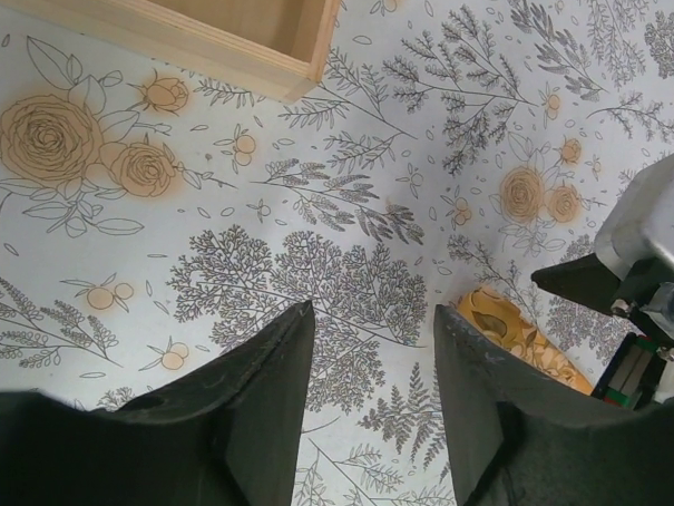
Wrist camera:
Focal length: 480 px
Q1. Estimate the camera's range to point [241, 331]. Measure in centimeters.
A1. Around 27.0 cm

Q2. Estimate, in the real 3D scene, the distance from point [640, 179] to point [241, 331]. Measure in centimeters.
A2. Around 20.6 cm

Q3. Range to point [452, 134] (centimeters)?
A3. Around 30.4 cm

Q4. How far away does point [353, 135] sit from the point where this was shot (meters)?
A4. Around 0.281 m

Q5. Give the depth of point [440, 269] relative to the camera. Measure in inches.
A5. Around 12.2 in

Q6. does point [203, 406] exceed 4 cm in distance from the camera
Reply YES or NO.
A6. YES

